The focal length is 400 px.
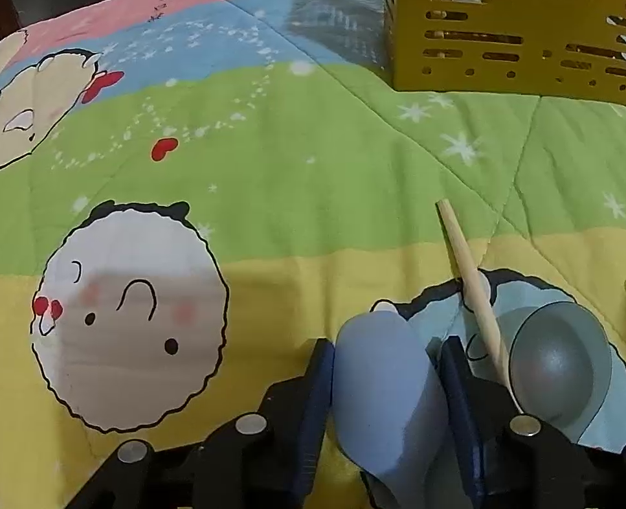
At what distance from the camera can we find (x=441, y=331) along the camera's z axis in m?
0.120

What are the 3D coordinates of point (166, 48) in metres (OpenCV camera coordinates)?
(-0.106, -0.138, 0.236)

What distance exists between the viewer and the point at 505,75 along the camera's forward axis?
0.172 metres

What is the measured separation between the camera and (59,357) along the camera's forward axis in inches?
5.22

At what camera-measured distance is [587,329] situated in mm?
109

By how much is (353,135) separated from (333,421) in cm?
11.8

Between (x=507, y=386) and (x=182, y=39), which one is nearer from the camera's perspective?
(x=507, y=386)

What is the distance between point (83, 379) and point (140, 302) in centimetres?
3.8

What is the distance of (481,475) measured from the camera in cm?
6.0

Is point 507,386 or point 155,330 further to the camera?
point 155,330

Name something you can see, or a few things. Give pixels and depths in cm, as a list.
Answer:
- chopstick (474, 288): 12.3 cm
- blue spoon (387, 392): 9.7 cm
- metal spoon (558, 366): 10.5 cm
- cartoon quilt (193, 165): 17.2 cm

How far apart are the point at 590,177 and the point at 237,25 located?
0.231m

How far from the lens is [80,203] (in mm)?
172

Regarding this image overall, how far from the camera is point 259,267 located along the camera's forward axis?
5.60 inches

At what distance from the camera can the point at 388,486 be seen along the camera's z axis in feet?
0.305

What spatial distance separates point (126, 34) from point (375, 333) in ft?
1.000

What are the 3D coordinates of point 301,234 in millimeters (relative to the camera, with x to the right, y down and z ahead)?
(-4, -7, 146)

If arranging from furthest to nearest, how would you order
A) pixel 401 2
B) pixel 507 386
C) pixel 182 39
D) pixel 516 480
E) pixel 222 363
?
pixel 182 39 > pixel 401 2 > pixel 222 363 > pixel 507 386 > pixel 516 480
